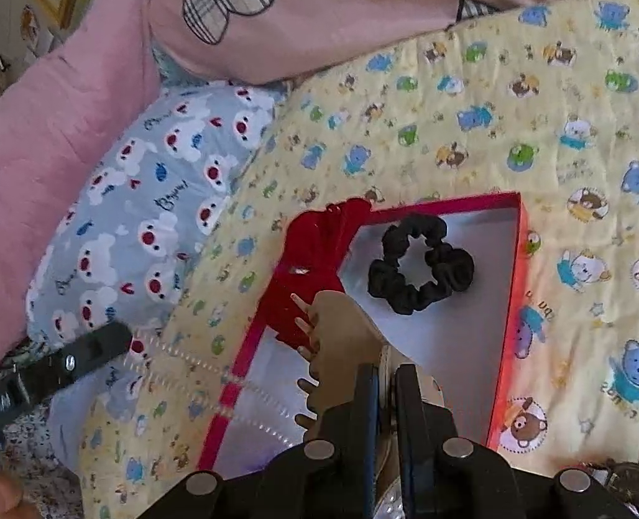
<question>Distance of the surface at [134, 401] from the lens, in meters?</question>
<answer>0.433</answer>
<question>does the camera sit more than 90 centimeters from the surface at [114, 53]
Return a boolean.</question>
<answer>false</answer>
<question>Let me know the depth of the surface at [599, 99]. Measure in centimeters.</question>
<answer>22.3</answer>
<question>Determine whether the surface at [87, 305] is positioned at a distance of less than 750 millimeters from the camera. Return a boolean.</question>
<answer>true</answer>
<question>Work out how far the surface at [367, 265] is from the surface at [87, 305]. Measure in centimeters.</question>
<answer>39.5</answer>
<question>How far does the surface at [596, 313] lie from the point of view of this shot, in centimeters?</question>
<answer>17.4</answer>
